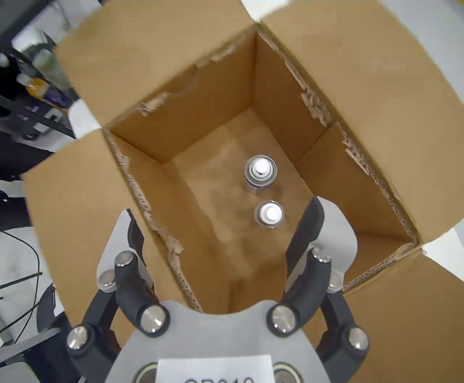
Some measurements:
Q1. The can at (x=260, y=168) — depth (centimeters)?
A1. 23.1

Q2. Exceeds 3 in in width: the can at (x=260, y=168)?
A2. no

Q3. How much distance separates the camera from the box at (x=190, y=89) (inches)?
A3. 9.1

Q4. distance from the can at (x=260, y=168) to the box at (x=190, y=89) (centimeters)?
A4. 14.1

